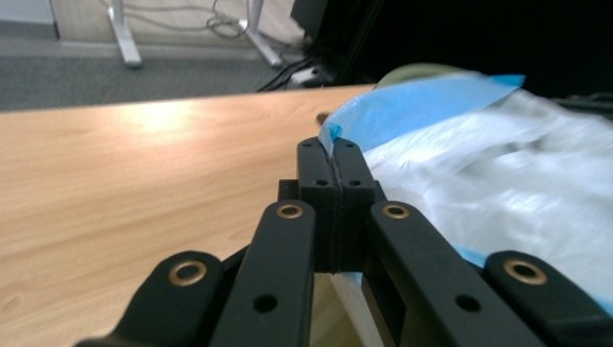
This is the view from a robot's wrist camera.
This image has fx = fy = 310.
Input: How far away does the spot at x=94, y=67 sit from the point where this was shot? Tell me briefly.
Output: Roughly 132.0 cm from the viewpoint.
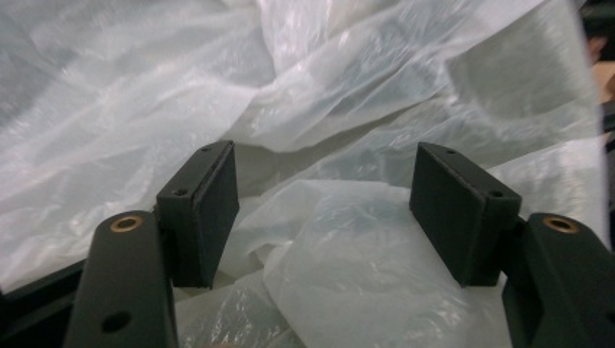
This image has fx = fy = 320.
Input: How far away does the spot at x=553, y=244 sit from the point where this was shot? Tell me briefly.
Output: Roughly 6.5 cm from the viewpoint.
